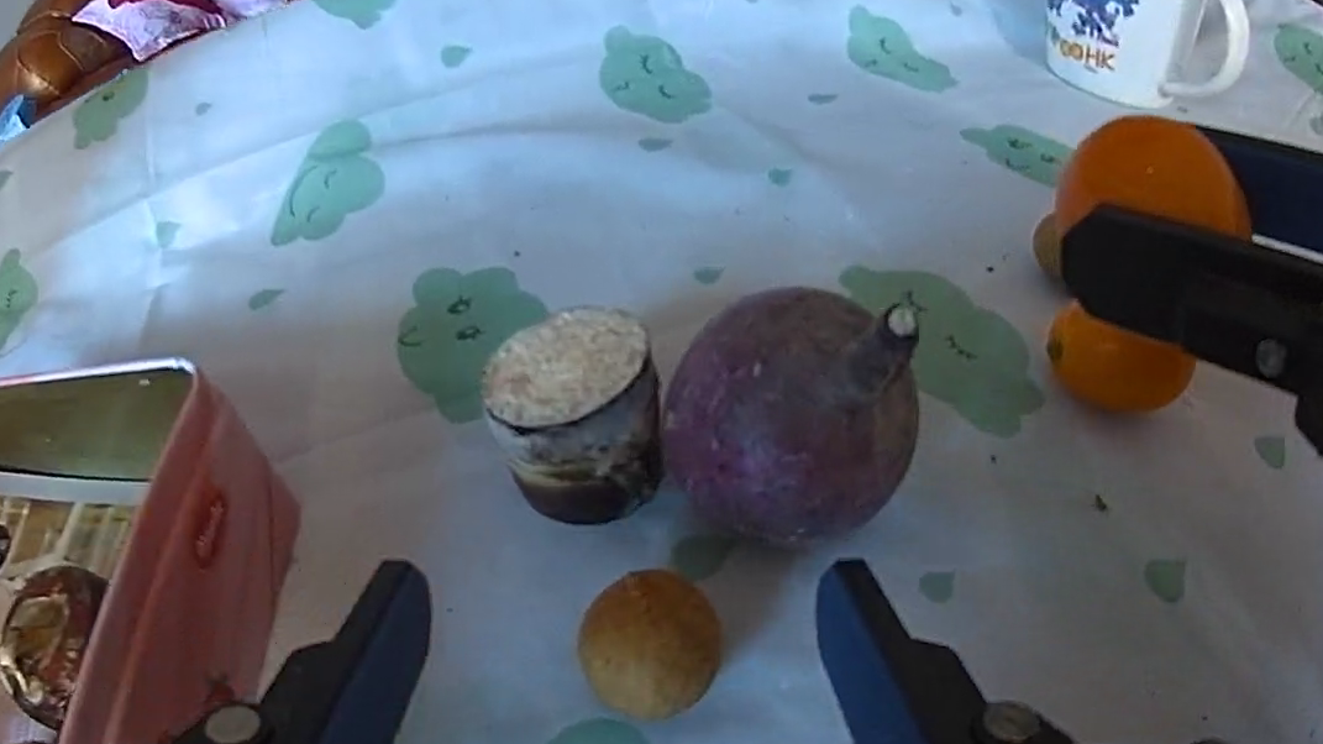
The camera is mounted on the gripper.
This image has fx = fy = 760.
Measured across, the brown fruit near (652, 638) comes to 2.4 cm.
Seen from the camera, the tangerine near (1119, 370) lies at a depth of 15.0 cm.
